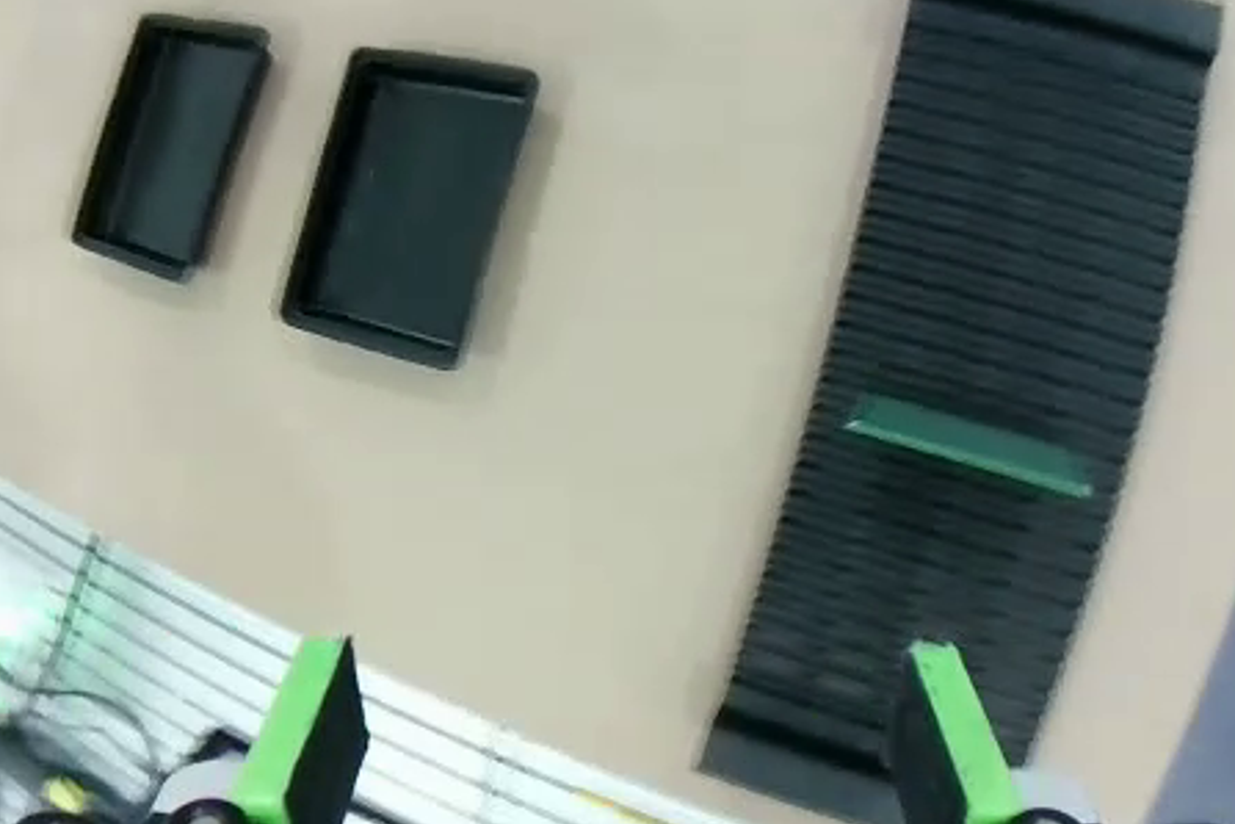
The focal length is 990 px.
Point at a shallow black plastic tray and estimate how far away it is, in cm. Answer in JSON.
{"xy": [426, 128], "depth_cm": 62.8}
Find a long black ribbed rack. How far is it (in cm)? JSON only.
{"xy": [1020, 225], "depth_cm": 50.0}
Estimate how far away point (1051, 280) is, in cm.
49.5
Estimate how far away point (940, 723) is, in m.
0.12
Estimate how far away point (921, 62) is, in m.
0.52
